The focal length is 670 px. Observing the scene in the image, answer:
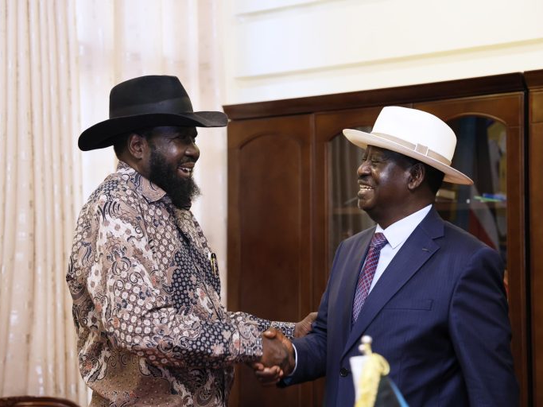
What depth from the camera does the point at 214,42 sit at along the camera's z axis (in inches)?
155

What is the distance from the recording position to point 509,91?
2827 millimetres

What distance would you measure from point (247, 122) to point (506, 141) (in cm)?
130

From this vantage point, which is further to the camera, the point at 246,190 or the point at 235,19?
the point at 235,19

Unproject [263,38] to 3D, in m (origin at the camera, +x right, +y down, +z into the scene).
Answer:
(-0.05, -1.01, 4.09)

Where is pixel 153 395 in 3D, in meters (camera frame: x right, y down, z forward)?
(-0.36, 0.58, 2.03)

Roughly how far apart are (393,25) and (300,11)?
601 mm

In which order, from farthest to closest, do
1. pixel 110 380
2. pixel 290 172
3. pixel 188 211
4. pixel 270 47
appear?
pixel 270 47 → pixel 290 172 → pixel 188 211 → pixel 110 380

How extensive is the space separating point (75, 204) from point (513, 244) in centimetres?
201

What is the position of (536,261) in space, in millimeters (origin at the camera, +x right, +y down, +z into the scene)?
(1084, 236, 2749)

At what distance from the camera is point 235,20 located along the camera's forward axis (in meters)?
4.17

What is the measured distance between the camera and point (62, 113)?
3179 millimetres

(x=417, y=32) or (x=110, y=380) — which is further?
(x=417, y=32)

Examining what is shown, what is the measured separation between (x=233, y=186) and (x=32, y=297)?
3.73 ft

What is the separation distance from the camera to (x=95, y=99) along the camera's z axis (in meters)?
3.40

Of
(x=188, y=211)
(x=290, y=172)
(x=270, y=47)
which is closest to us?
(x=188, y=211)

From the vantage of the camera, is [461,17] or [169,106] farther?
[461,17]

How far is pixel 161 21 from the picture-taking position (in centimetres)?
375

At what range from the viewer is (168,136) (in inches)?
87.9

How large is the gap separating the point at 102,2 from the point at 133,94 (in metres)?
1.44

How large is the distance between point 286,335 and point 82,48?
1848 millimetres

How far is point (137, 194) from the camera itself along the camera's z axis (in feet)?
6.96

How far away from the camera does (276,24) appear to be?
405 cm
